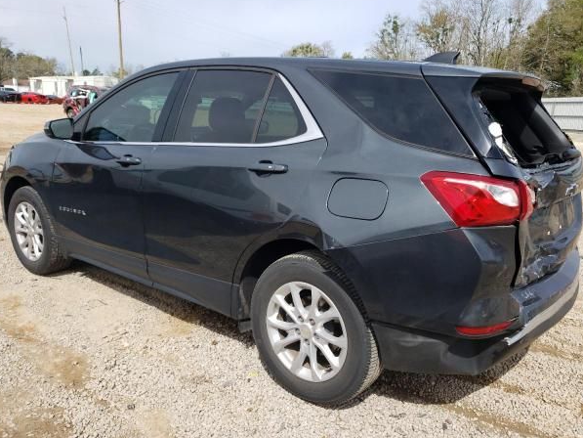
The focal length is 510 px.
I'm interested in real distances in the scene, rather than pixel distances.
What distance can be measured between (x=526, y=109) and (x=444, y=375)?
1.62 m

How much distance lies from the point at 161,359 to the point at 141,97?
182 centimetres

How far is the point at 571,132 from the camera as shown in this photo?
25.5m

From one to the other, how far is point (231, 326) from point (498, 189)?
212cm

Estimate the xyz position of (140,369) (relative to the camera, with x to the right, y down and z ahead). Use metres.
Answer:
(-0.89, 0.88, 2.98)

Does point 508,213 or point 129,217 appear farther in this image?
point 129,217

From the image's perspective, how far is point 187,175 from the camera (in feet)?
9.89

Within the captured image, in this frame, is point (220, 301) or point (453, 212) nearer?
point (453, 212)

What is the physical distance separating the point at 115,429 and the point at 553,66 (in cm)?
4150

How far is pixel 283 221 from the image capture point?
2.56m

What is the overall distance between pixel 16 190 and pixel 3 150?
33.5 ft

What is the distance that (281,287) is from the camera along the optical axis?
2.66 metres

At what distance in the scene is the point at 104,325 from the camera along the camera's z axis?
353 centimetres

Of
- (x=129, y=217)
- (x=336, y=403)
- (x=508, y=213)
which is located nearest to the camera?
(x=508, y=213)

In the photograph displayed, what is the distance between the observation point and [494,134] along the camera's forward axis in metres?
2.22

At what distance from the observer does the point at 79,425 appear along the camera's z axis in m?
2.48

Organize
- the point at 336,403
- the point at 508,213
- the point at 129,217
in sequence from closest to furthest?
the point at 508,213
the point at 336,403
the point at 129,217

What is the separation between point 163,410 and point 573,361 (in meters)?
2.44

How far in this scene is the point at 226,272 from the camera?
2.94m

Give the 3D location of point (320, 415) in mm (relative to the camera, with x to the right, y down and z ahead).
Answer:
(150, 1002, 2594)

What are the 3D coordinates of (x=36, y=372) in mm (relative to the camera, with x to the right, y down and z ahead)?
(-1459, 880, 2929)

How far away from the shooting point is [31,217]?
14.3ft

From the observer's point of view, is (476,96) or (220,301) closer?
(476,96)
